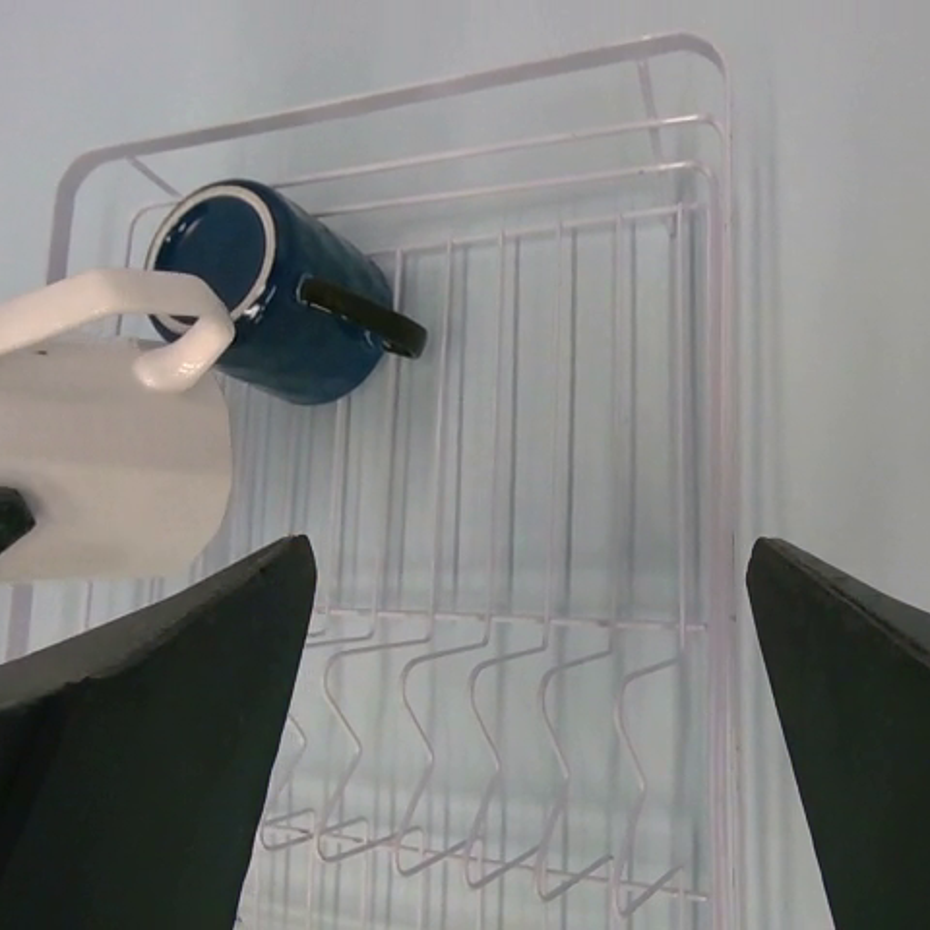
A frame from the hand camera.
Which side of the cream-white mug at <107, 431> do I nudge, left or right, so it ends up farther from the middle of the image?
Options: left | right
right
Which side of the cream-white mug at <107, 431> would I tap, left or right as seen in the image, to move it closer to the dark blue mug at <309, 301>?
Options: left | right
left
